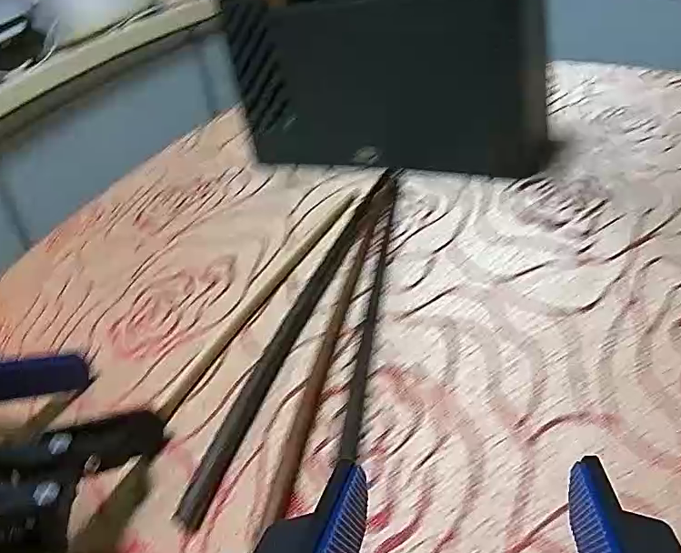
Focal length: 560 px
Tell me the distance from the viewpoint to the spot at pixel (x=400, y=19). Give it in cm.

28.8 centimetres.

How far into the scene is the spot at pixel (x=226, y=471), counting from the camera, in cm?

18.1 centimetres.

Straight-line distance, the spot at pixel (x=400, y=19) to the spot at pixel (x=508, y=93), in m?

0.073 metres.

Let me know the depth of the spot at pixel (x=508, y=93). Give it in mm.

283 millimetres.

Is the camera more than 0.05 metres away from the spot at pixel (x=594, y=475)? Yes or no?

Yes.

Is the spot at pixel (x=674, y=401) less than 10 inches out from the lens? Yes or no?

Yes.

